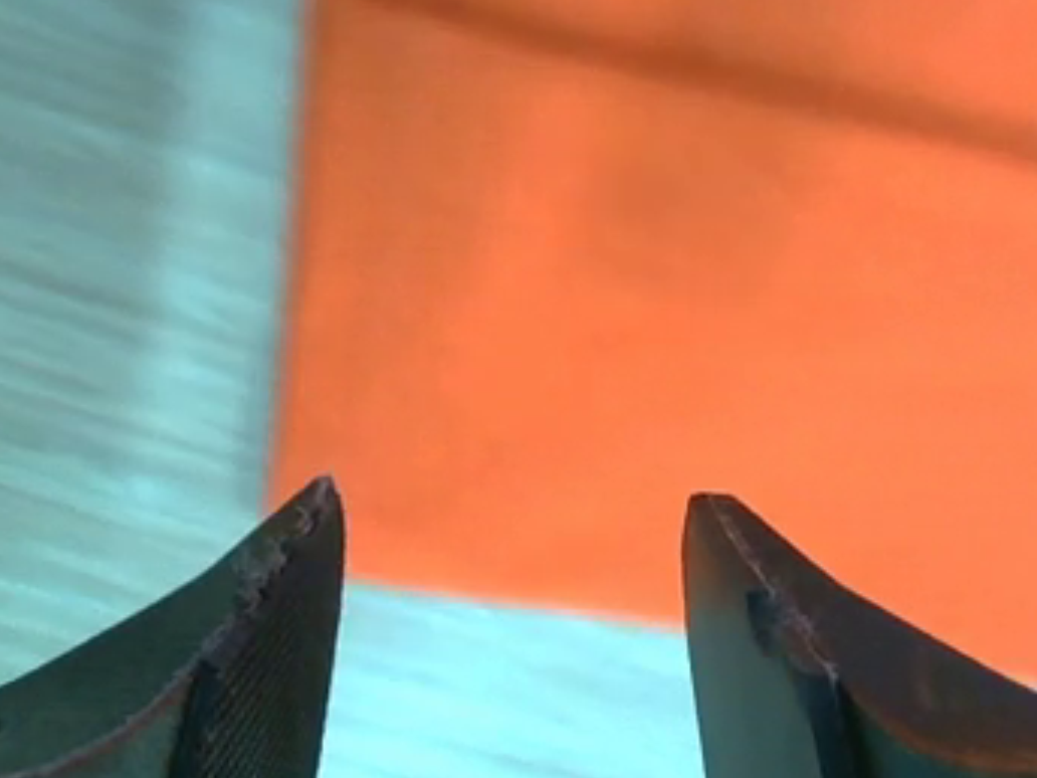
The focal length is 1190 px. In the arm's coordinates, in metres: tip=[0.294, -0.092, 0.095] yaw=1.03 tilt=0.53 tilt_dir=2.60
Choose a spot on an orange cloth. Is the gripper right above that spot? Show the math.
Orange cloth: pixel (911, 98)
Going straight down, the gripper lands at: (525, 319)
Offset right in the image ≈ 0.070 m
Offset up in the image ≈ 0.043 m
Image right, in the arm's axes = (cos(yaw), sin(yaw)) = (cos(1.03), sin(1.03)) = (0.515, 0.857)
Image up, in the arm's axes = (-sin(yaw), cos(yaw)) = (-0.857, 0.515)
Move = offset right × image right + offset up × image up = 0.070 × (0.515, 0.857) + 0.043 × (-0.857, 0.515) = (-0.001, 0.082) m
Target = tip + move = (0.294, -0.092) + (-0.001, 0.082) = (0.293, -0.010) m
Length of the move = √((-0.001)² + 0.082²) = 0.082 m
Lined up (within 0.02 m)? 0.082 ≥ 0.02, so no
